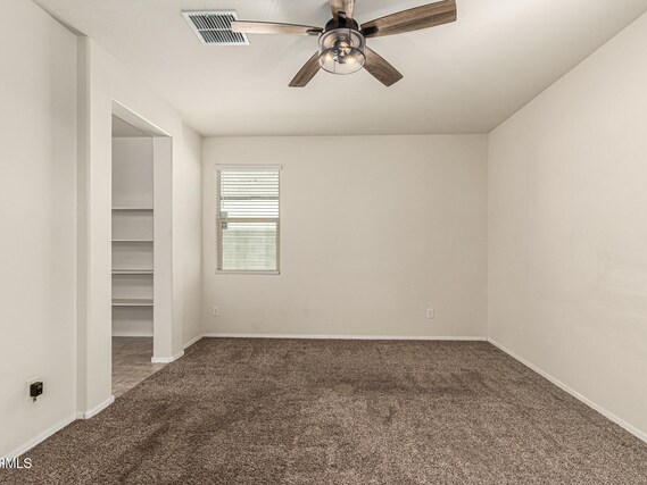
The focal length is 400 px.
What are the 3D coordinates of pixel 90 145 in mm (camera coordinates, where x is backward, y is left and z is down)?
(-2744, 1640, -679)

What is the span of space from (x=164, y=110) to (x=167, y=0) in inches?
68.9

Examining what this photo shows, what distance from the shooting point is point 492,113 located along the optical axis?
4335 mm

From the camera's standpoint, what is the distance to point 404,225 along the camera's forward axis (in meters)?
5.18

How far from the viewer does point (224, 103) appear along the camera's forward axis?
13.2ft

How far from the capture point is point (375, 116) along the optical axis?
4.40 meters

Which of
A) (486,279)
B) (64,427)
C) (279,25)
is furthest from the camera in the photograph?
(486,279)

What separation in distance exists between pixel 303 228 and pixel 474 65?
2807 millimetres

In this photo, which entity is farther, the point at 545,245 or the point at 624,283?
the point at 545,245

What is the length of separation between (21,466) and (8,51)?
228cm

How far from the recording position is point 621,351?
2.69 m

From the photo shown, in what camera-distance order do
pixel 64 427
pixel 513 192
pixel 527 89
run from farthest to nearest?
pixel 513 192 → pixel 527 89 → pixel 64 427

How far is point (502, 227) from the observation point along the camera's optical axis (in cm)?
470

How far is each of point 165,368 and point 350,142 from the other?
3475 mm

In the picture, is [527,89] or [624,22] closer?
[624,22]

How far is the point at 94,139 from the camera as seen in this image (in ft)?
9.16

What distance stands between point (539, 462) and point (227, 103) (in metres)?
3.86

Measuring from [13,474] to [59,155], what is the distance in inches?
73.7

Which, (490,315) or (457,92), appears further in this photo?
(490,315)

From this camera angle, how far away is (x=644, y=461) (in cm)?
225

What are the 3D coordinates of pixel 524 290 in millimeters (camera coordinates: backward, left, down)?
(-4113, -2070, 492)

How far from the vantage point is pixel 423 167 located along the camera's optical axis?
17.0 ft

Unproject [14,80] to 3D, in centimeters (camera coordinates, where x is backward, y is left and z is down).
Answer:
(-220, 175, -92)
